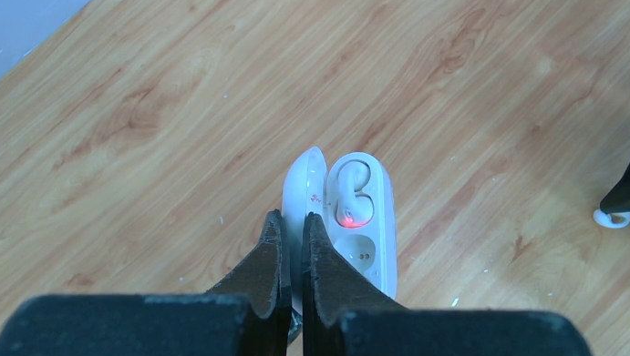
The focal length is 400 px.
what is distance between the spot at [384, 200] and the spot at [478, 195]
Options: 46.5 cm | 24.3 cm
Answer: 24.3 cm
Find the depth of the spot at [157, 93].
Options: 77.3 cm | 40.1 cm
Answer: 40.1 cm
How distant is the spot at [157, 93] from the spot at [178, 127]?
Options: 8.4 cm | 4.6 cm
Answer: 4.6 cm
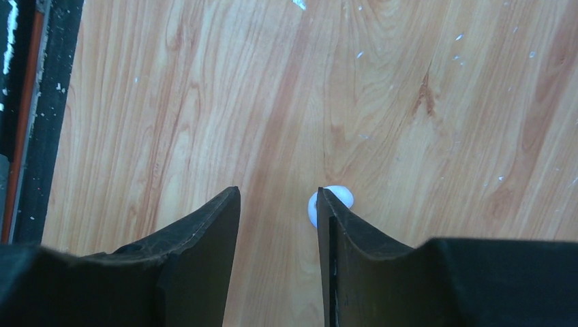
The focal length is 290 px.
what is distance between the spot at [31, 69] and the spot at [452, 110]
Options: 102.8 cm | 51.0 cm | 12.5 cm | 25.3 cm
Answer: 25.3 cm
Find the depth of the spot at [515, 190].
Options: 16.6 cm | 24.3 cm
Answer: 16.6 cm
How distant is the spot at [61, 211] from the spot at [163, 42]?
Options: 25.5 cm | 12.3 cm
Answer: 12.3 cm
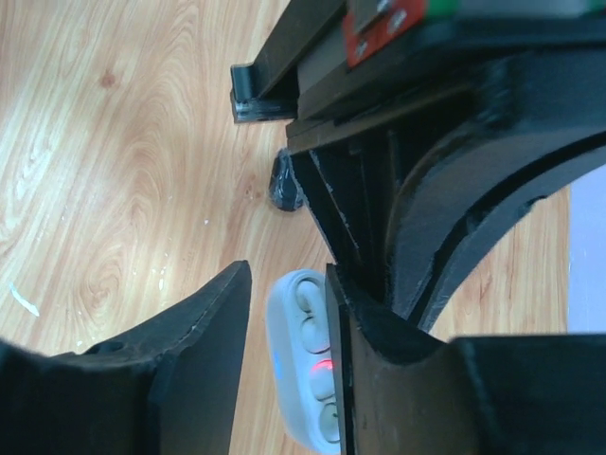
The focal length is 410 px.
what is distance between the spot at [126, 228] and the spot at [8, 158]
Options: 29.7 cm | 18.2 cm | 6.9 cm | 11.2 cm
Answer: 11.2 cm
Find the depth of the spot at [521, 223].
Options: 85.3 cm | 51.9 cm
Answer: 51.9 cm
How distant is the spot at [88, 27] from the spot at [11, 159]?
Options: 14.6 cm | 7.2 cm | 5.1 cm | 10.3 cm
Answer: 14.6 cm
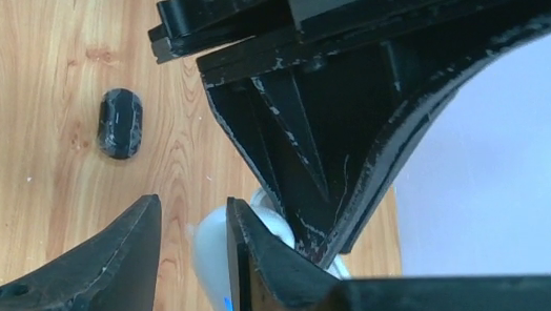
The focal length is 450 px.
what is distance between the spot at [424, 11] and the spot at [536, 198]
Options: 92.2 cm | 25.8 cm | 48.7 cm
Answer: 48.7 cm
Find the depth of the spot at [239, 65].
Options: 23.1 cm | 13.1 cm | 7.4 cm | 4.2 cm
Answer: 13.1 cm
How distant is the spot at [239, 65] from the spot at [501, 247]?
Options: 48.7 cm | 22.6 cm
Answer: 48.7 cm
